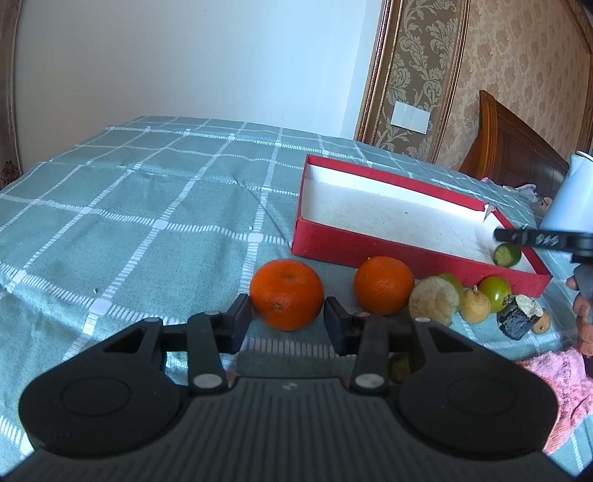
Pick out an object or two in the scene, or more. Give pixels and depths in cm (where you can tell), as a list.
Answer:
- green tomato (495,293): 18.7 cm
- orange (286,293): 14.0 cm
- pink towel (555,374)
- small pear (474,305): 17.7 cm
- pale round fruit (434,299): 15.2 cm

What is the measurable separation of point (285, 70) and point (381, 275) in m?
0.810

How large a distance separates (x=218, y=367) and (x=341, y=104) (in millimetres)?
959

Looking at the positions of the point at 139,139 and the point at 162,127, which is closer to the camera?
the point at 139,139

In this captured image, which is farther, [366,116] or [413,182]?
[366,116]

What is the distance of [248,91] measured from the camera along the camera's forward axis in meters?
0.777

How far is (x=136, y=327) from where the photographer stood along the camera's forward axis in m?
0.085

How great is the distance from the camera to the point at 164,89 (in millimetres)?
703

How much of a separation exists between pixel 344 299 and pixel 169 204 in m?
0.188

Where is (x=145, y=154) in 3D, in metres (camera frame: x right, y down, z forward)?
(-0.217, -0.122, 0.367)

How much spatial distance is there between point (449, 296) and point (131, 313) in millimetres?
197

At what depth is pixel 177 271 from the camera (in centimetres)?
18.5

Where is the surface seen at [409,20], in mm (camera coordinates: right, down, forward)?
(403, -714, 649)

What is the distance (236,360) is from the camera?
0.135 meters

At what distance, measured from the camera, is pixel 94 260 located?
0.565 feet

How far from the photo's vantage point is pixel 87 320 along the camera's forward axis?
128mm

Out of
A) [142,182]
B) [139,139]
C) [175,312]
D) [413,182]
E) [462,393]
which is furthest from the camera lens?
[139,139]

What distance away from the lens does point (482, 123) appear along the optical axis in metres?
0.944
